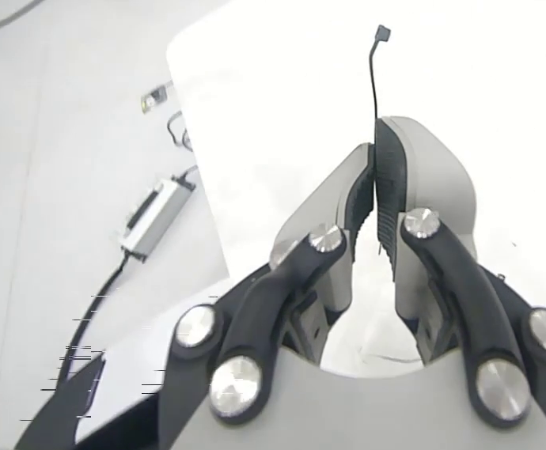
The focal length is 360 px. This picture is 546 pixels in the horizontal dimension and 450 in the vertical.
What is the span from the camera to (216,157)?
0.448 m

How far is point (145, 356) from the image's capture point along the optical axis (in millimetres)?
808

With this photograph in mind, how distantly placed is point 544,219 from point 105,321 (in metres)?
1.358

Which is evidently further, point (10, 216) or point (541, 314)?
point (10, 216)

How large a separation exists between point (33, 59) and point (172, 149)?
59.71 inches

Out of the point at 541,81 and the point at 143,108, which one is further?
the point at 143,108

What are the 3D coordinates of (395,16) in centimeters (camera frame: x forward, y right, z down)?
(38.9, 15.1, -26.7)

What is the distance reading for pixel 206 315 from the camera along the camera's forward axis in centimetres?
8.5

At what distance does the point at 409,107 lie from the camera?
34.1cm

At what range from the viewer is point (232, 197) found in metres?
0.416

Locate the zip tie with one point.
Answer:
(375,79)

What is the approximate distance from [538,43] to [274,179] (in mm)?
323

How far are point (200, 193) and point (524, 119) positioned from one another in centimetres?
122.0

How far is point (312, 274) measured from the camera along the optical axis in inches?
3.20

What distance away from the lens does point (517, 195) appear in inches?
10.33

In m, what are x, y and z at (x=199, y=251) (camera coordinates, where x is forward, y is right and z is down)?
(1.303, -0.216, 0.066)

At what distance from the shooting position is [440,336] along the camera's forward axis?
7.8 cm

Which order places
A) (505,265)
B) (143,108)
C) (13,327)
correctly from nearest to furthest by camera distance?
(505,265) < (13,327) < (143,108)
